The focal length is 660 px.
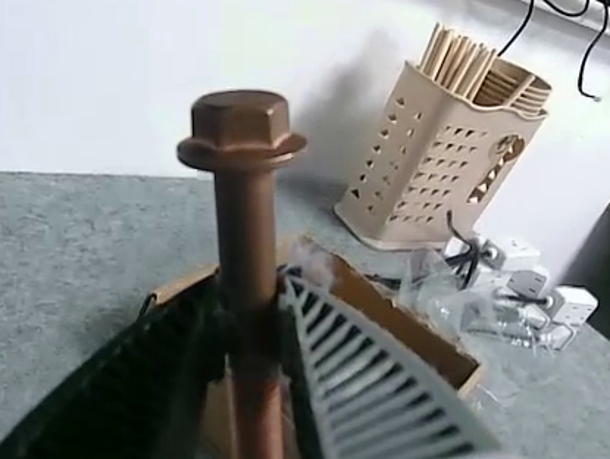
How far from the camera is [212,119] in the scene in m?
0.102

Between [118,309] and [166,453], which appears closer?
[166,453]

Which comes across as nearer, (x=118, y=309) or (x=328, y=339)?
(x=328, y=339)

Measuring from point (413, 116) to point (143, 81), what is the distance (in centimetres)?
22.5

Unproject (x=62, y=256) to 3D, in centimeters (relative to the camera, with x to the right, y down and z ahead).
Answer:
(-15.4, 1.7, 41.4)

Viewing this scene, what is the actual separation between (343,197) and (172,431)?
54.3 cm

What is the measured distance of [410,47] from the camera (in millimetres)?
648

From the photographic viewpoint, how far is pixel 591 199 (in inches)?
44.73

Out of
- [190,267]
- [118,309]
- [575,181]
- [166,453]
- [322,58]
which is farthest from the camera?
[575,181]

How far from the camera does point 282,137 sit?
0.107 meters

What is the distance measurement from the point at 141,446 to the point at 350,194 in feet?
1.782

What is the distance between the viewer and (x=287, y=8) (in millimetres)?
529

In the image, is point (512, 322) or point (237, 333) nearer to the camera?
point (237, 333)

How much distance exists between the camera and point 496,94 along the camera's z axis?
59.1 centimetres

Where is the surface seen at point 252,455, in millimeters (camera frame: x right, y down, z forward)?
(-10, 43, 129)

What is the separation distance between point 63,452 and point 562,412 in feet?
1.584

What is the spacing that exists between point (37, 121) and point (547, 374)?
435mm

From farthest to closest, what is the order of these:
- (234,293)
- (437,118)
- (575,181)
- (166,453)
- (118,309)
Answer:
(575,181) → (437,118) → (118,309) → (234,293) → (166,453)

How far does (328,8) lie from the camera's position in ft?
1.821

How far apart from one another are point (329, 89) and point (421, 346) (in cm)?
28.2

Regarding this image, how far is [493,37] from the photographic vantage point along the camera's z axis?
2.342 feet

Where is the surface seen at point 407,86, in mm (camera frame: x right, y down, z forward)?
(87, -122, 563)

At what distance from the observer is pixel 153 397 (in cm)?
9.7
